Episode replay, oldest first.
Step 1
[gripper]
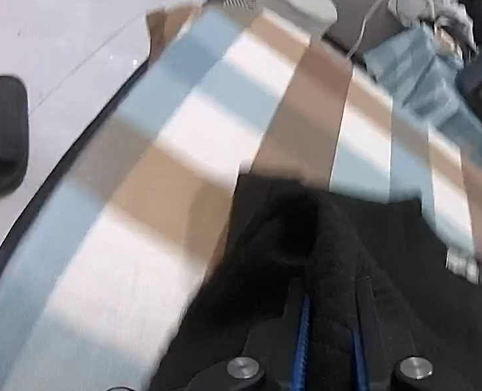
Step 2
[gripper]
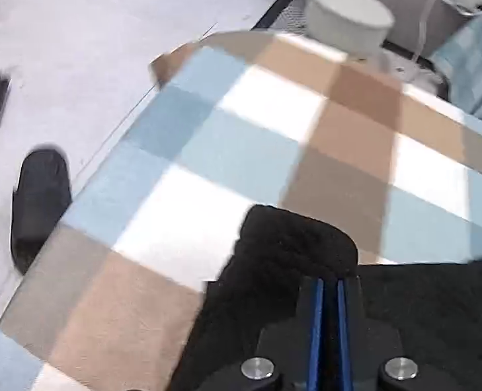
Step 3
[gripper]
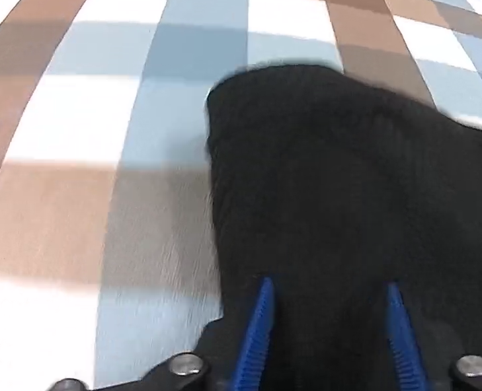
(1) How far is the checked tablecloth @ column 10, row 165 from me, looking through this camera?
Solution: 189 mm
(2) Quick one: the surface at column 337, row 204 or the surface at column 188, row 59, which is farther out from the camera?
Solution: the surface at column 188, row 59
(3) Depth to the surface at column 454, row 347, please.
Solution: 78 mm
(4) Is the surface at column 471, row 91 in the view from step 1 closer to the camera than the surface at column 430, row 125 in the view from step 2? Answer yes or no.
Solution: no
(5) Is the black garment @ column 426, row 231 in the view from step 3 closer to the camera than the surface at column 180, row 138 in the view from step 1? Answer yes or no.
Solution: yes
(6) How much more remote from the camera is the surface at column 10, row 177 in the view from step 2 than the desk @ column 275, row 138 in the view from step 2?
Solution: 520 mm
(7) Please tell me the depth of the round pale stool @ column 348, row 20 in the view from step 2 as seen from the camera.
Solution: 1160 mm
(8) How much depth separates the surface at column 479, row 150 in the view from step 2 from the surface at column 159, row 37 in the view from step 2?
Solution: 904 mm
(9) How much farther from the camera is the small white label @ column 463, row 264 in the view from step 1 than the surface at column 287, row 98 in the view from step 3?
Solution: 185 mm
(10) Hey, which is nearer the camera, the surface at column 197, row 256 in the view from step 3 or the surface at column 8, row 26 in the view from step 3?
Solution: the surface at column 197, row 256 in the view from step 3
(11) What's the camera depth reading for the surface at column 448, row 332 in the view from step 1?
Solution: 296 mm
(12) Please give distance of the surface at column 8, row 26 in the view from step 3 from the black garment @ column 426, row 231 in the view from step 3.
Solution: 313 mm
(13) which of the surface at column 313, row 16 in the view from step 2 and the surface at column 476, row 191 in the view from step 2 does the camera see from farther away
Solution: the surface at column 313, row 16 in the view from step 2
